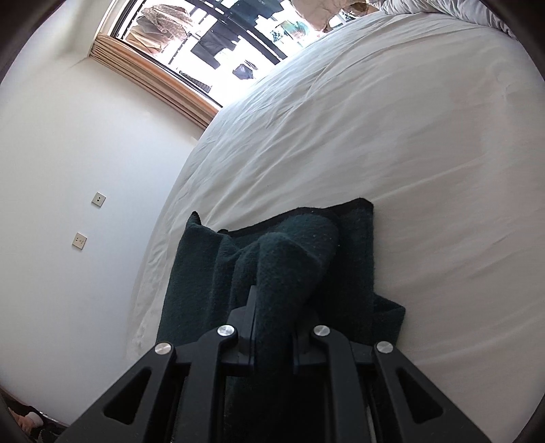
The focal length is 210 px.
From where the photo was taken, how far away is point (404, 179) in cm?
13.1

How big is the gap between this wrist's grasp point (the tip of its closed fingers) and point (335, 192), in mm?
104

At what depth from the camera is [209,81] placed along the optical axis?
87.89 inches

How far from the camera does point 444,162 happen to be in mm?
109

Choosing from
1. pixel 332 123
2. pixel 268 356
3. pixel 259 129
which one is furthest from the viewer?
pixel 259 129

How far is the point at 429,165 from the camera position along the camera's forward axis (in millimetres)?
118

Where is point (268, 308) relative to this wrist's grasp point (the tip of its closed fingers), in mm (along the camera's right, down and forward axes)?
(-3, -6, -45)

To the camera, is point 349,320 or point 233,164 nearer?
point 349,320

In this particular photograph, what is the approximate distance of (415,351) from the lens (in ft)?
0.27

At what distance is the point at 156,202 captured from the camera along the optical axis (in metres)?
1.33

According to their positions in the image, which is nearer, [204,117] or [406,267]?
[406,267]

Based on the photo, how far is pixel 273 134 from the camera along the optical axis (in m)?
0.32

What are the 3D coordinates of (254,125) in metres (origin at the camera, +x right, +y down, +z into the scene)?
(-0.041, -0.247, 0.420)

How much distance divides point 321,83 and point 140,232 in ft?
4.40

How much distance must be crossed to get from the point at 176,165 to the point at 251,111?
125.8 cm

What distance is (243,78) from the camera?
229.4 centimetres

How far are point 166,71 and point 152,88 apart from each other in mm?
208

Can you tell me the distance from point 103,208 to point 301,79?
4.328 ft

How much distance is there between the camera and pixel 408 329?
0.09 metres

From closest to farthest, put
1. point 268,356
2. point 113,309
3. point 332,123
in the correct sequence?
point 268,356 → point 332,123 → point 113,309

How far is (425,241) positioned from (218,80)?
3.17 metres

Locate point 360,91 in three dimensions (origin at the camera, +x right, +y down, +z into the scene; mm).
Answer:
(119, -196, 215)

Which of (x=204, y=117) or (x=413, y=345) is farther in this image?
(x=204, y=117)

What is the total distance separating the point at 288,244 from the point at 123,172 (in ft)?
5.11

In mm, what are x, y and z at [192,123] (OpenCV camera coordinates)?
(-778, -1092, 1715)

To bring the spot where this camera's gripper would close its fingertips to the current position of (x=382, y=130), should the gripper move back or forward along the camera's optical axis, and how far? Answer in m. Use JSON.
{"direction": "forward", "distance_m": 0.035}

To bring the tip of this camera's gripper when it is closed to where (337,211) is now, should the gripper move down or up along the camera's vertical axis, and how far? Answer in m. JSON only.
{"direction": "up", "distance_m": 0.054}
